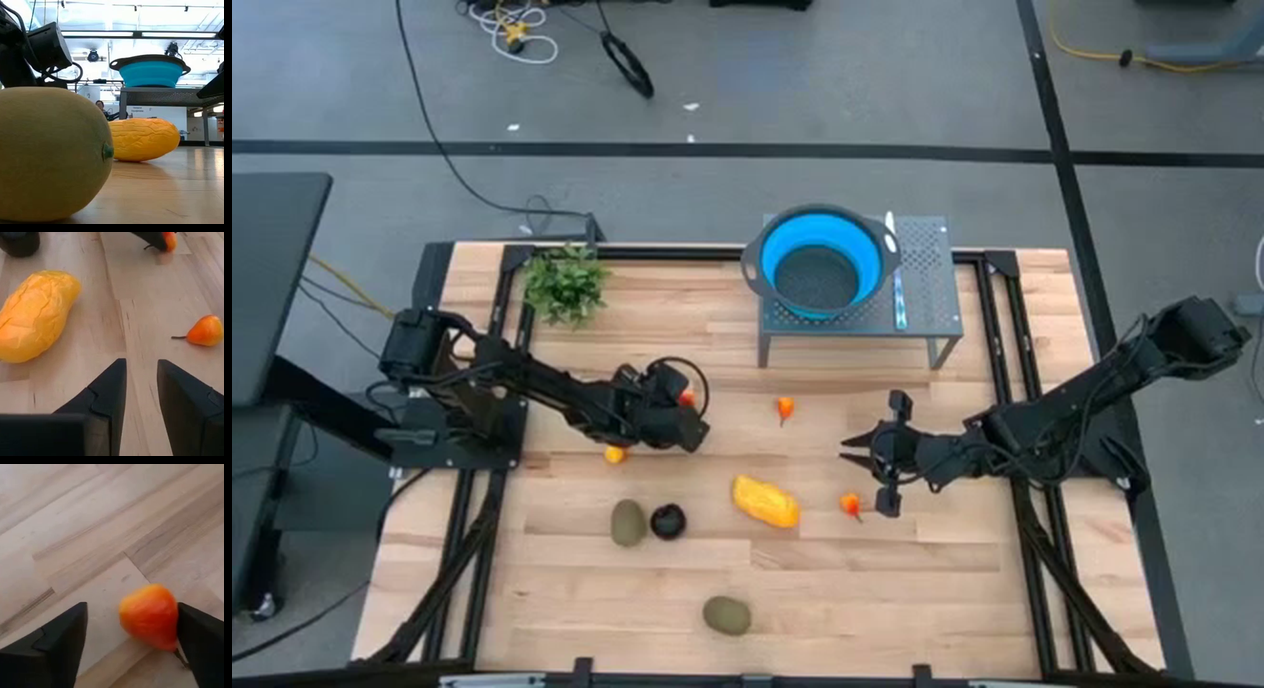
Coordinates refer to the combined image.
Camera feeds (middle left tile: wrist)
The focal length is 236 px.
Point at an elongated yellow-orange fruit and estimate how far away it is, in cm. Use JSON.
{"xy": [32, 314], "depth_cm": 19.3}
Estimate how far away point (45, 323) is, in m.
0.199
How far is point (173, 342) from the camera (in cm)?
24.7
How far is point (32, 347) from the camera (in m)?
0.191
